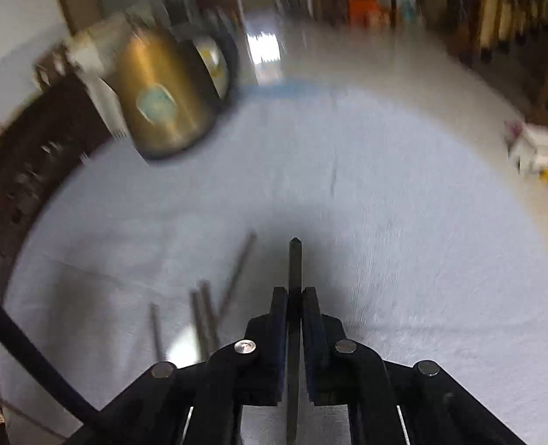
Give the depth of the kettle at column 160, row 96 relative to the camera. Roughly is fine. Roughly 33cm from the viewpoint.
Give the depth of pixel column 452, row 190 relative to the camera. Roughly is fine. Roughly 27cm from the viewpoint.
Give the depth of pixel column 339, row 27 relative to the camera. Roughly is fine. Roughly 284cm from the viewpoint.
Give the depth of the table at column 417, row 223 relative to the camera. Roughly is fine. Roughly 26cm from the viewpoint.
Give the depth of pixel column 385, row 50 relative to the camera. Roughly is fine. Roughly 214cm from the viewpoint.
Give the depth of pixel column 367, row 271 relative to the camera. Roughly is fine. Roughly 24cm from the viewpoint.
